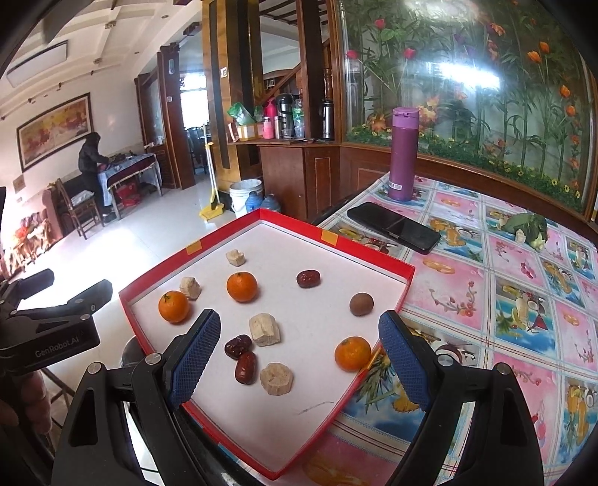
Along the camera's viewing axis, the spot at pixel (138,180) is 322.0 centimetres out.
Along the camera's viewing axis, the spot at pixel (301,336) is 21.3 centimetres out.
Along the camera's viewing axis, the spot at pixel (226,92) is 165.5 centimetres out.
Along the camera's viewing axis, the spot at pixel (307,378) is 17.7 centimetres out.
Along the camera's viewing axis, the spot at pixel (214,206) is 231.6 centimetres out.
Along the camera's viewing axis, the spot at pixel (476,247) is 32.9 centimetres out.
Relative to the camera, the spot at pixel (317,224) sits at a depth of 40.4 centimetres.
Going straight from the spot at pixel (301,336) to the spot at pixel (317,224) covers 23.3 centimetres.
